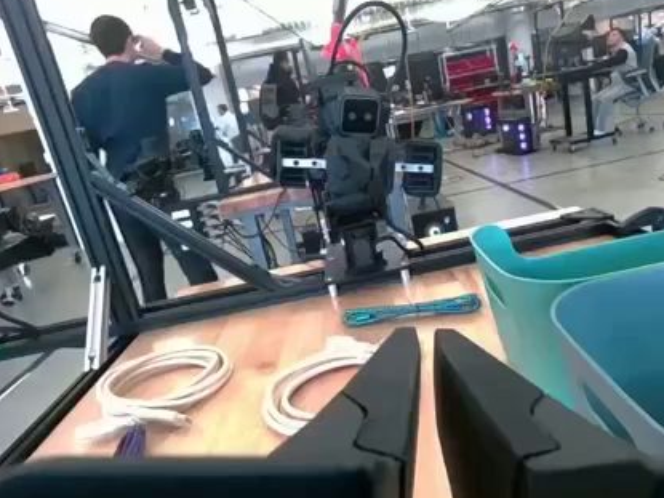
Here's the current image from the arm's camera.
Operator: Which of the spot at pixel (245, 442) and the spot at pixel (492, 71) is at the front, depth-wise?
Robot: The spot at pixel (245, 442).
Operator: From the camera, how far is the spot at pixel (530, 409) (mm)?
Robot: The depth is 68 mm.
Operator: From the spot at pixel (615, 357), how far is the spot at pixel (492, 71) (mm)?
Robot: Approximately 5361 mm.
Operator: What's the z-distance of the spot at pixel (116, 391) from the camera (mm)?
Robot: About 605 mm from the camera.
Operator: In this picture, how far from the camera is the spot at pixel (615, 357) (mm)?
Robot: Its depth is about 322 mm.
Operator: Is the spot at pixel (639, 191) nearer to the point the photo was taken from than the spot at pixel (258, 325)?
Robot: no
